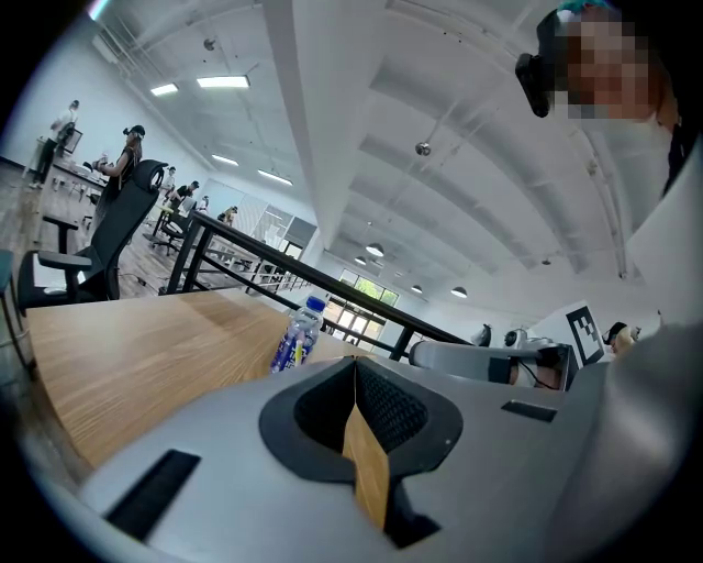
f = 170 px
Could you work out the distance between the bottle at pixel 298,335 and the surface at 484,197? They're about 416 centimetres apart.
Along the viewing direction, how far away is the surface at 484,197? 272 centimetres.
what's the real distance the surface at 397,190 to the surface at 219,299 I get 433 centimetres.
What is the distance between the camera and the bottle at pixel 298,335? About 31 centimetres from the camera.
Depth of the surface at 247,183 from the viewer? Around 456 centimetres.
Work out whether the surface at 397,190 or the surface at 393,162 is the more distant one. That would be the surface at 397,190.
